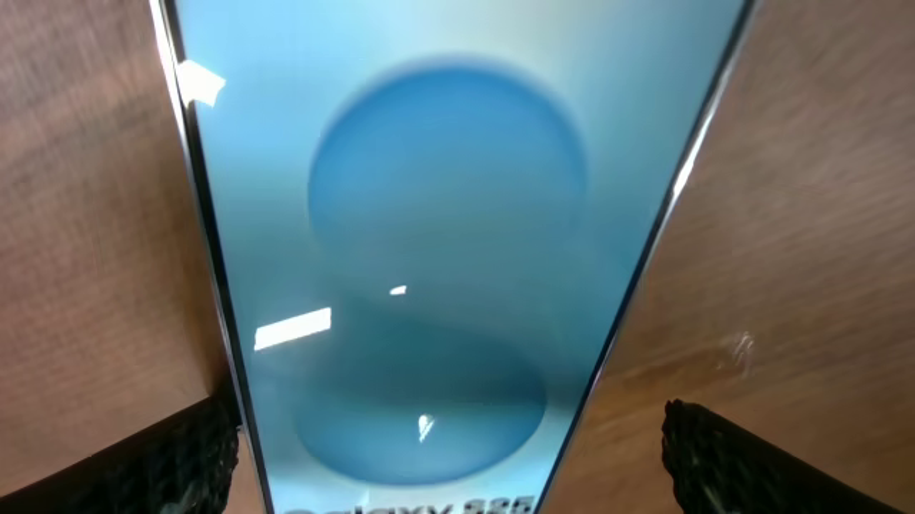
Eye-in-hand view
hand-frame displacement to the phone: Left 0 cm, up 6 cm and back 1 cm.
